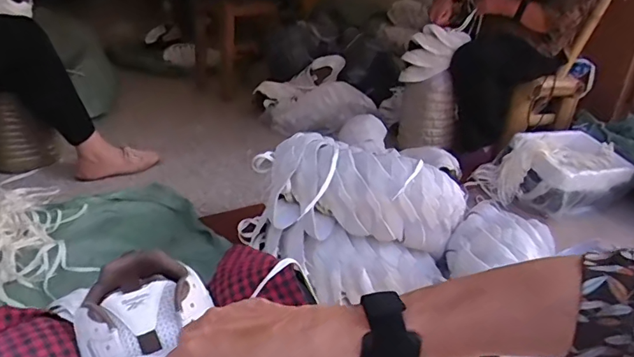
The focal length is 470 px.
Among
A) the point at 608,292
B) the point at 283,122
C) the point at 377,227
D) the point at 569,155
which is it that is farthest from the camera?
the point at 283,122

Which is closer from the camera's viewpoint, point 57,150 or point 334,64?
point 57,150

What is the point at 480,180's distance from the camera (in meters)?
1.553

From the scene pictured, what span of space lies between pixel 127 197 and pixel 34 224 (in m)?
0.224

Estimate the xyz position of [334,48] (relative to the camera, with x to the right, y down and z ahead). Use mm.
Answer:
(75, -540, 1981)

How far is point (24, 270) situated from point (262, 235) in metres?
0.494

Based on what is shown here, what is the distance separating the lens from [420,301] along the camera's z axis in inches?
11.77

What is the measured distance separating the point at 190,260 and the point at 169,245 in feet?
0.266

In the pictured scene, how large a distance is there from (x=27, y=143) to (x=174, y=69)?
103.8cm

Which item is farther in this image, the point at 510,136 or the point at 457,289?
the point at 510,136

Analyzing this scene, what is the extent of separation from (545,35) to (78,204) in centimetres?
146.3

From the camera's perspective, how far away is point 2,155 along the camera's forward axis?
133.3 centimetres

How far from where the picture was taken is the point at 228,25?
6.818ft

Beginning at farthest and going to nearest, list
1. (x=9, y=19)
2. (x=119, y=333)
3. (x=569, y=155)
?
(x=569, y=155), (x=9, y=19), (x=119, y=333)

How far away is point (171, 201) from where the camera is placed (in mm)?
1244

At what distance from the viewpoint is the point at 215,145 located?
1649mm

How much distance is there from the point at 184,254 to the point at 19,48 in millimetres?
713

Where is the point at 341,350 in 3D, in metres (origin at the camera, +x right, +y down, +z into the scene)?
(0.015, 0.106, 0.290)

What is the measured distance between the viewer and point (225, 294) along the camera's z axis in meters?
0.449

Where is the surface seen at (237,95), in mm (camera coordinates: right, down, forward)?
(-345, -358, 2085)

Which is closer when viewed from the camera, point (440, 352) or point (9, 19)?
point (440, 352)

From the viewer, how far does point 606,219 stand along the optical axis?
148.8 centimetres

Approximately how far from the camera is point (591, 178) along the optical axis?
1.403 m
